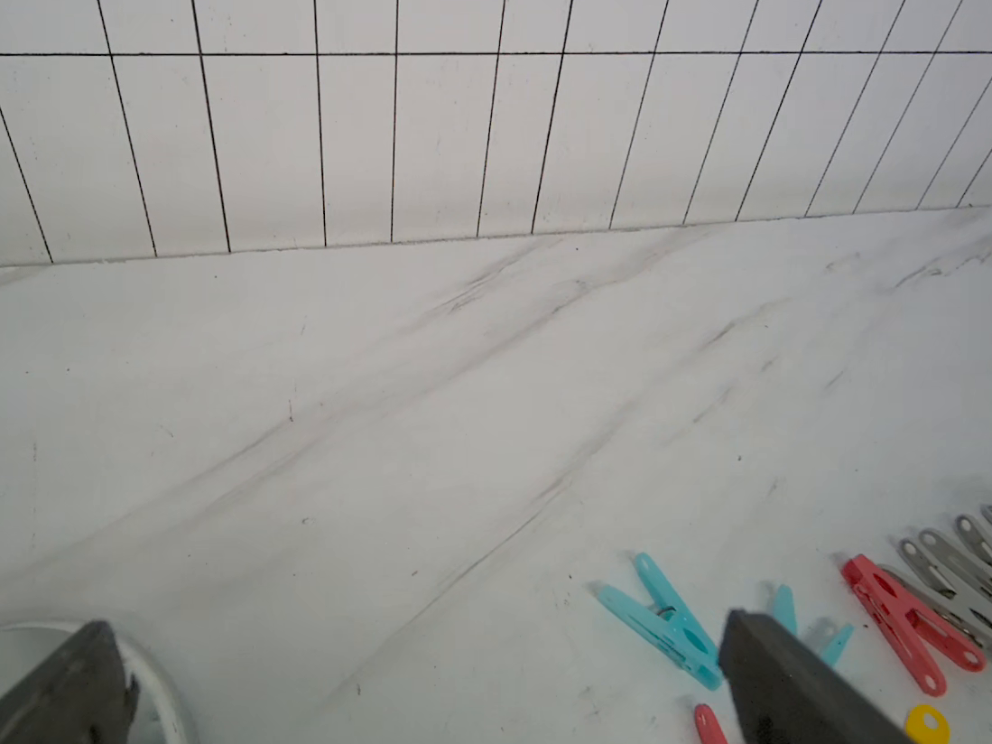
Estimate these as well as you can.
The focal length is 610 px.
**how far forward must the claw go to be level with the red clothespin at (897,609)
Options: 4.7 inches | 7.0 inches**
4.7 inches

**From the fingertips, how far forward (along the gripper axis) is the light-blue clothespin at (662,620)?
Options: 4.4 inches | 2.9 inches**
4.4 inches

**Looking at the gripper, is the red clothespin at (897,609) off to its left or its right?
Options: left | right**
right

**how far left or right do the fingers have to go to be in line with the light-blue clothespin at (662,620)
Options: 4.2 inches right | 4.2 inches left**
4.2 inches right

